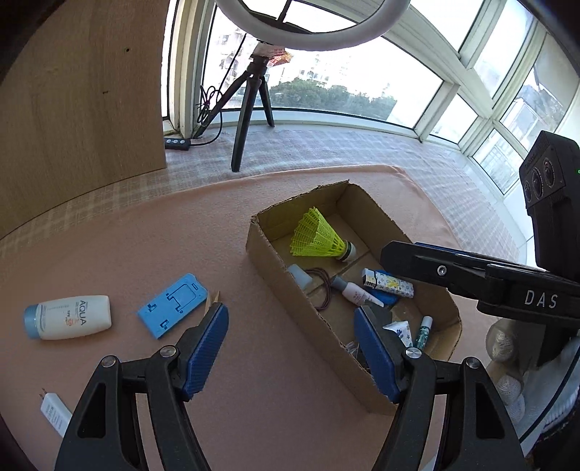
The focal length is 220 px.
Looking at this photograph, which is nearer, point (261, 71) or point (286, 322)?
point (286, 322)

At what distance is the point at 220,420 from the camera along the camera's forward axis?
157 mm

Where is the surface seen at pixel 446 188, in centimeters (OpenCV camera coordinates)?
(50.1, -18.8, 57.9)

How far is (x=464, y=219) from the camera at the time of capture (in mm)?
509

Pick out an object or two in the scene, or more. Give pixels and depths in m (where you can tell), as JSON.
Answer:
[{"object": "ring-light tripod", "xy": [250, 109]}, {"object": "power strip", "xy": [177, 142], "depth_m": 0.330}, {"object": "small white charger", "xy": [54, 413]}, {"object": "open cardboard box", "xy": [265, 249], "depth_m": 0.208}, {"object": "blue phone stand", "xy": [172, 304], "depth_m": 0.201}, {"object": "white AQUA bottle", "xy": [69, 317]}]

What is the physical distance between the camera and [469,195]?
65.8 cm

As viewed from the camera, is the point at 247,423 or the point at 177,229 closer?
the point at 247,423

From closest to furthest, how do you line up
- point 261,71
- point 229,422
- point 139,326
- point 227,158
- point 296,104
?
1. point 229,422
2. point 139,326
3. point 261,71
4. point 227,158
5. point 296,104

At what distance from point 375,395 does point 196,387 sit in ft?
0.56

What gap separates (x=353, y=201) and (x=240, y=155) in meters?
0.19

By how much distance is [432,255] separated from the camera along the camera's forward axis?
0.10 meters

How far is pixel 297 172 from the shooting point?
37.3cm

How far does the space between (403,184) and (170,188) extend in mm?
481

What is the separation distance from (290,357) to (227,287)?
101 mm

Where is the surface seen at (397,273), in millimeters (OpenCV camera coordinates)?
(60, 15, 116)

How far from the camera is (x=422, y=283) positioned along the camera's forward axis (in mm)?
267

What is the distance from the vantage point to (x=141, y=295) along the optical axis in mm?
199

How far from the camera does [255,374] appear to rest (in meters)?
0.19
